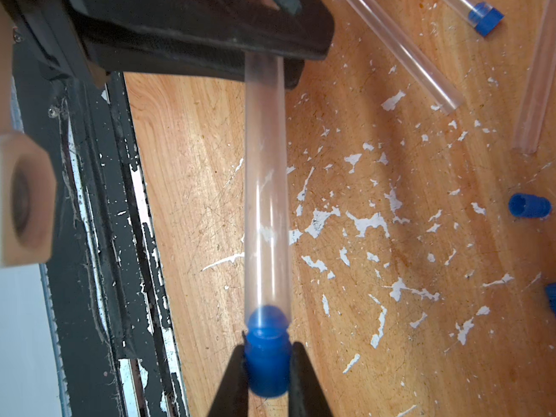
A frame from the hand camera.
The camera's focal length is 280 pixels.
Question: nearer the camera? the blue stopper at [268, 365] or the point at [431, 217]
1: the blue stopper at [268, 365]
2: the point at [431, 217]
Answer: 1

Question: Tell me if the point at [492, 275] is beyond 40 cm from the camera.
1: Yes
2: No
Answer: 2

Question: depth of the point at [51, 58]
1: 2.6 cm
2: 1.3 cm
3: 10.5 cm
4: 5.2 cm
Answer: 3

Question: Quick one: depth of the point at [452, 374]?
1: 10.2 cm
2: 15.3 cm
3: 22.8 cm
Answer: 3

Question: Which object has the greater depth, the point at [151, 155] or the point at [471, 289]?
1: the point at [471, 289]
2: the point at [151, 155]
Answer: 2

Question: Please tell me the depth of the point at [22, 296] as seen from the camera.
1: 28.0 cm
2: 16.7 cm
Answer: 1

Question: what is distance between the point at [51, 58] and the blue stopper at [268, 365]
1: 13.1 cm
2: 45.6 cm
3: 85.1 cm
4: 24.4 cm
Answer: 1

